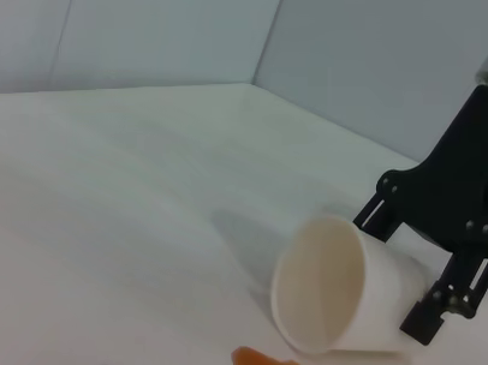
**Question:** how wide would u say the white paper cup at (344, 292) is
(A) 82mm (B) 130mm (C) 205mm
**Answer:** A

